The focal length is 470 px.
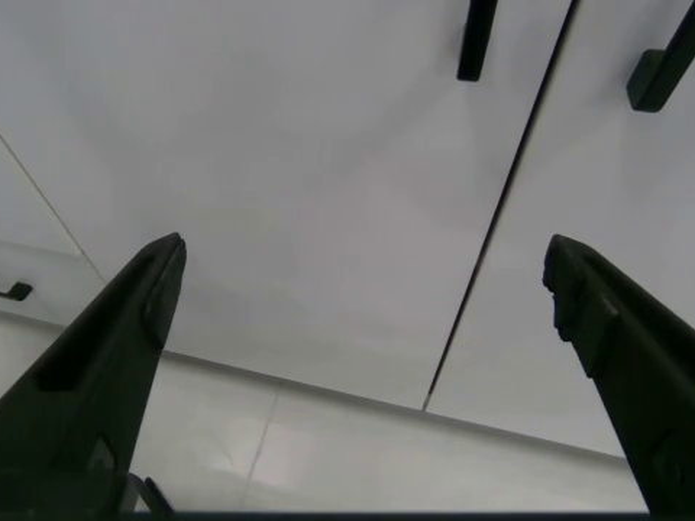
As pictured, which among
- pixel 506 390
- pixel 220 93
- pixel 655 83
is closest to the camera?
pixel 655 83

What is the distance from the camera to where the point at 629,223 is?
284 millimetres

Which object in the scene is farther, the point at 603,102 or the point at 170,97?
the point at 170,97

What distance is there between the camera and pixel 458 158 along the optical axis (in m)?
0.279

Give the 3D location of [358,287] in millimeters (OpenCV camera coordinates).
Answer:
(9, 23, 409)

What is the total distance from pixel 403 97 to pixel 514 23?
6.5 cm

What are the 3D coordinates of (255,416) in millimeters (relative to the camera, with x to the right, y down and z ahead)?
(-131, 220, 665)

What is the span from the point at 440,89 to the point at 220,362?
0.517 m

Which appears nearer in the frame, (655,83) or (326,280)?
(655,83)

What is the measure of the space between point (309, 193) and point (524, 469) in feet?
1.607

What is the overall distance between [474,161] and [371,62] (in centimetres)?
8.2

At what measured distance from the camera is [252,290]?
46.6 centimetres

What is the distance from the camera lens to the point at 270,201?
1.157 ft

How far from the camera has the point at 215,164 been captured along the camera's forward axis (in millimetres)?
339

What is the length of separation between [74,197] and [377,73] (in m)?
0.331

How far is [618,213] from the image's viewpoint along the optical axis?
281 mm

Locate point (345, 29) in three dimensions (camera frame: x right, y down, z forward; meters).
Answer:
(-0.001, -0.116, 0.236)

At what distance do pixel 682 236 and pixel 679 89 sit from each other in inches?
3.94

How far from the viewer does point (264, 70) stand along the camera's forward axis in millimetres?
266

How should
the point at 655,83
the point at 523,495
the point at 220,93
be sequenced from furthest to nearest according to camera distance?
the point at 523,495, the point at 220,93, the point at 655,83

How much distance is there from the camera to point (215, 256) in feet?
1.440

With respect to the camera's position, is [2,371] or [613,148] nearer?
[613,148]

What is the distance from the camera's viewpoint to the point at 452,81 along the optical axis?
0.798ft
